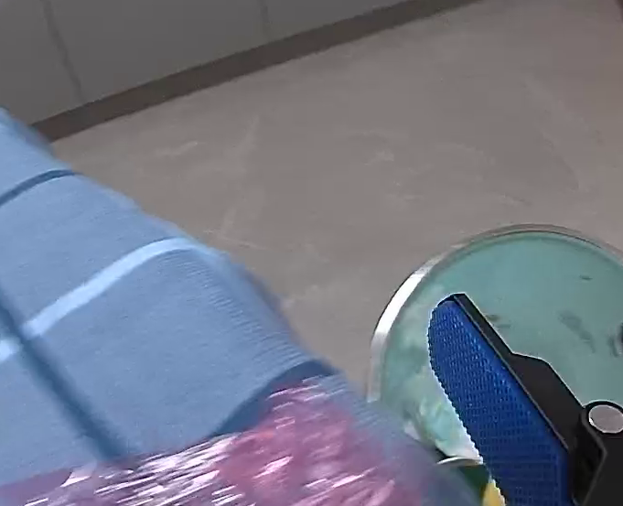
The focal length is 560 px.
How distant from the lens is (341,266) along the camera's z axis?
0.90 m

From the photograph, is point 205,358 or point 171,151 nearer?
point 205,358

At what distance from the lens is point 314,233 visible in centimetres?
94.6

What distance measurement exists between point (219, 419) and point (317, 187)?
816 mm

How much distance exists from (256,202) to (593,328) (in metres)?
0.69

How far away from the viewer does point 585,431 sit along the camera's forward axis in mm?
77

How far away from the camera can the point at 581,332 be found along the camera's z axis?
41.8cm

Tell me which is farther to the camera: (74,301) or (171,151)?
(171,151)

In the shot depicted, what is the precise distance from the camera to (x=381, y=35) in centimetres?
130.9

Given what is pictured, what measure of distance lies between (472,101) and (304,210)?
44.7 centimetres

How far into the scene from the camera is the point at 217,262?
0.29 meters

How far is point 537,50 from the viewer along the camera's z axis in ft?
4.00

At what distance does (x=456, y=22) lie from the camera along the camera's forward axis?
132.2 cm

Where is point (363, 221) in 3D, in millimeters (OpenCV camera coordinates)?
(88, -51, 951)

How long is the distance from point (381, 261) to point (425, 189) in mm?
175

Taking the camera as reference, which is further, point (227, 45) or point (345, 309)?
point (227, 45)

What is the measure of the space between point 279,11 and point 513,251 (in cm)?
94.7

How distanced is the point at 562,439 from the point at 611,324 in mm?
363

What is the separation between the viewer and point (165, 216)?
3.267 feet

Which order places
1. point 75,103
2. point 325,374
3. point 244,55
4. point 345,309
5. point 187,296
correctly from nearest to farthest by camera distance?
point 325,374 < point 187,296 < point 345,309 < point 75,103 < point 244,55

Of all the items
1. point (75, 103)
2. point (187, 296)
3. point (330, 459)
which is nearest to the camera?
point (330, 459)

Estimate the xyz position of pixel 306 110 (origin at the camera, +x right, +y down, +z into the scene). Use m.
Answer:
(-0.008, -0.294, 1.150)

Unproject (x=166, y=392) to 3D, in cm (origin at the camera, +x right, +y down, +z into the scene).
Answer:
(-5.8, 6.0, 22.8)
